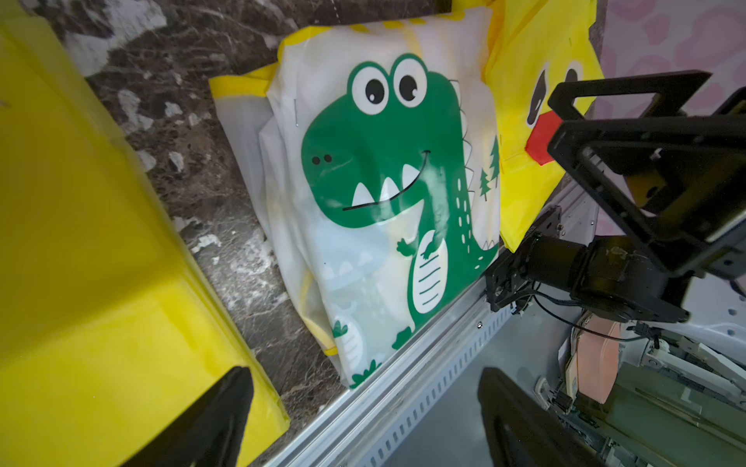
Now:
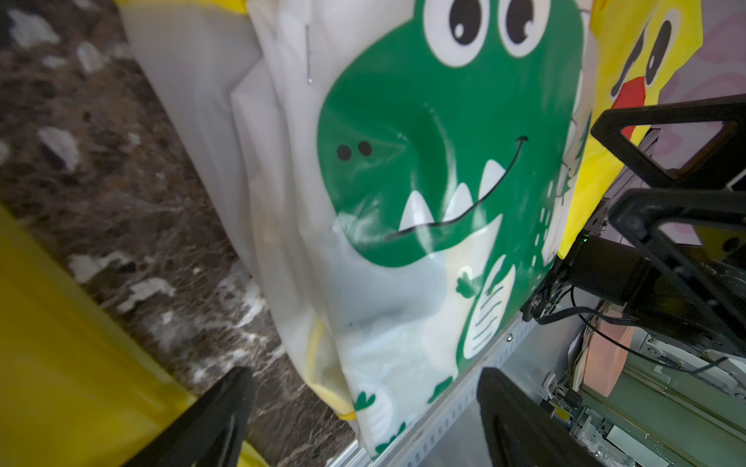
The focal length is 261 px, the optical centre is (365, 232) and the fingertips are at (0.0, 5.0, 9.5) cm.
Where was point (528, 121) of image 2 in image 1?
[428, 141]
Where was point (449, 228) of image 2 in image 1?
[385, 206]
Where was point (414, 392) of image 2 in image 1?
[379, 333]
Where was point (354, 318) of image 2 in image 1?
[326, 260]
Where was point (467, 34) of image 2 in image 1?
[376, 98]
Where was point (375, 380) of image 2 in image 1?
[347, 313]
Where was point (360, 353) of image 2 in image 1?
[333, 288]
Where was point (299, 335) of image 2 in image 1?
[294, 279]
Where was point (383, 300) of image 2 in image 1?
[345, 249]
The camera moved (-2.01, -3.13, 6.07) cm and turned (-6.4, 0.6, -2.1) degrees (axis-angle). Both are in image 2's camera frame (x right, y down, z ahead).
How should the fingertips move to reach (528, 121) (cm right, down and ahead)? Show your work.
Same point in image 1: (428, 141)
Lens distortion: small
Without the rotation = (428, 141) rotated by (6.4, -0.6, 2.1) degrees = (432, 110)
Shift in x = 432 - 528 = -96 px
Pixels from centre = 432 - 365 = 67 px
Depth = (focal length · move right - pixels from centre · move ahead) / shift = (261 · (-2.01) - 67 · 6.07) / (-96) = (-524.61 - 406.69) / (-96) = -931.3 / (-96) = 9.7 cm
Right of the camera ≈ 6.1 cm
Down from the camera ≈ -3.9 cm
From the fingertips = (right, down, depth) - fingertips = (6.1, -3.9, 9.7) - (0.0, 5.0, 9.5) = (6.1, -8.9, 0.2) cm
Between the fingers? no
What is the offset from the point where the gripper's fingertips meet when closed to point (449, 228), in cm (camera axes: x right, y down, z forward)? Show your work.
Same point in image 1: (385, 206)
Lens distortion: small
Without the rotation = (385, 206) rotated by (6.4, -0.6, 2.1) degrees = (384, 177)
Shift in x = 384 - 449 = -65 px
Pixels from centre = 384 - 365 = 19 px
Depth = (focal length · move right - pixels from centre · move ahead) / shift = (261 · (-2.01) - 19 · 6.07) / (-65) = (-524.61 - 115.33) / (-65) = -639.94 / (-65) = 9.8 cm
Right of the camera = (x - centre x) · depth / focal length = (449 - 365) · 9.8 / 261 = 3.2 cm
Down from the camera = (y - centre y) · depth / focal length = (228 - 232) · 9.8 / 261 = -0.2 cm
From the fingertips = (right, down, depth) - fingertips = (3.2, -0.2, 9.8) - (0.0, 5.0, 9.5) = (3.2, -5.2, 0.3) cm
Between the fingers? no
